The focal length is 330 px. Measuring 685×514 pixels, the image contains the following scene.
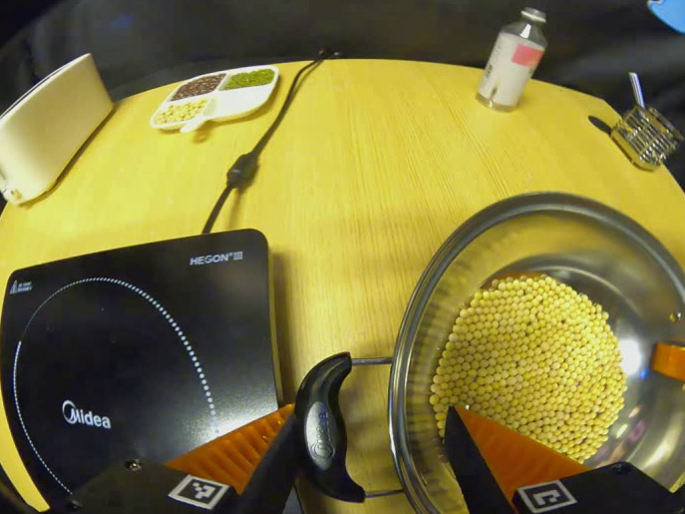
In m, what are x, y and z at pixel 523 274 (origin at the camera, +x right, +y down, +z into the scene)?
(0.129, 0.013, 0.200)

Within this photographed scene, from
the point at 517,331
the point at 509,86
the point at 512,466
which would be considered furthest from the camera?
the point at 509,86

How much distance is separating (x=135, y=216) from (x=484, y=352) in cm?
32.6

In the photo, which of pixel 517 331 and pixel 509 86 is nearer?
pixel 517 331

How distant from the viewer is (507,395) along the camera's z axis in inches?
6.48

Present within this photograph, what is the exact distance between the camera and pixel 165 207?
0.871ft

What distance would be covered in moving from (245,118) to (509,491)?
0.417 m

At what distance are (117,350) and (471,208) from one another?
11.54 inches

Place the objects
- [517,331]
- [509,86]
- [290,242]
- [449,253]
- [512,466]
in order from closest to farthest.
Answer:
[512,466] → [449,253] → [517,331] → [290,242] → [509,86]

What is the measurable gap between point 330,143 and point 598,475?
0.338 metres

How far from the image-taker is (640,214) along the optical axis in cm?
26.3

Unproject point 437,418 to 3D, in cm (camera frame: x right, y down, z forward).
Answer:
(5.3, 10.7, 15.8)

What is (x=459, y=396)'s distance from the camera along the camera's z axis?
16.6 cm

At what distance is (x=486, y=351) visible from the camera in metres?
0.180

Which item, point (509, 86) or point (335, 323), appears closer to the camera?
point (335, 323)

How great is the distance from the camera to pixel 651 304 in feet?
0.515

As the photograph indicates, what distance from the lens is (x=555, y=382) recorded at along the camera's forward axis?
0.544 ft

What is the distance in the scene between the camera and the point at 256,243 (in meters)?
0.184

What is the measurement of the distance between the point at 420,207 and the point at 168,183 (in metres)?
0.247

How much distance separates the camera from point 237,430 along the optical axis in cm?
10.8

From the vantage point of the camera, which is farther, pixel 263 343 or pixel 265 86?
pixel 265 86

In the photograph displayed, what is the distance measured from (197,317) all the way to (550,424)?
23.5 centimetres

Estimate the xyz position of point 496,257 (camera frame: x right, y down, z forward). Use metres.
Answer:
(0.097, -0.001, 0.185)
